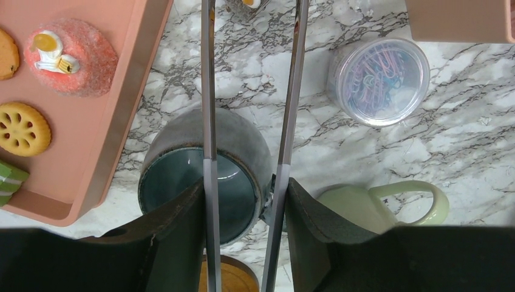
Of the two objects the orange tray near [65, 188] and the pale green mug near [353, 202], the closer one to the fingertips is the pale green mug.
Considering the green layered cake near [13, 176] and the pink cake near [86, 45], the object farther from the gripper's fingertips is the green layered cake.
